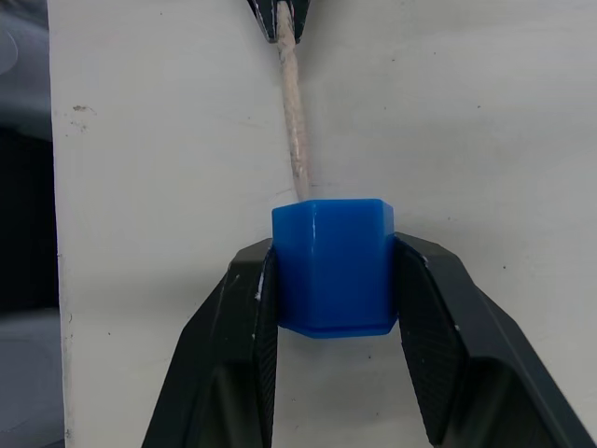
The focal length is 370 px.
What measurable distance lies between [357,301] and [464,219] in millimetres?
49

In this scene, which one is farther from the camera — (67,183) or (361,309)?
(67,183)

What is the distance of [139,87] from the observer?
0.389 ft

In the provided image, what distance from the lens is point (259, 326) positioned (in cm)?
6.4

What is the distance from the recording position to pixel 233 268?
0.078 m

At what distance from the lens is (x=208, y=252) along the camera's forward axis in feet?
0.358

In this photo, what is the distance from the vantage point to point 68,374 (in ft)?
0.347

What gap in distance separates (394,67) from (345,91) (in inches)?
0.71

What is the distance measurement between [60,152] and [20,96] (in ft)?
0.765

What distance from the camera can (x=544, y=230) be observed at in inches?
4.25

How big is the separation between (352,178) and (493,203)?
4.3 centimetres

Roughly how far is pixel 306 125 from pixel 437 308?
7.0cm

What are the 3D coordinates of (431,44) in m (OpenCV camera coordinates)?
(0.044, -0.058, 0.118)

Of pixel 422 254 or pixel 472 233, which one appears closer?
pixel 422 254

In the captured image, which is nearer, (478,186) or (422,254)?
(422,254)

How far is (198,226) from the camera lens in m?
0.110

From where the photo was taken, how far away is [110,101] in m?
0.118

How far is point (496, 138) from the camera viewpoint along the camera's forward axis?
0.113 metres

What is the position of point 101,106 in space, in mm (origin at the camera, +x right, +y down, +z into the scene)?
(-64, -37, 118)

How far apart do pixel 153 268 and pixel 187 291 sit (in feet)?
0.041

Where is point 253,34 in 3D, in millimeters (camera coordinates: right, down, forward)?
(-15, -61, 119)
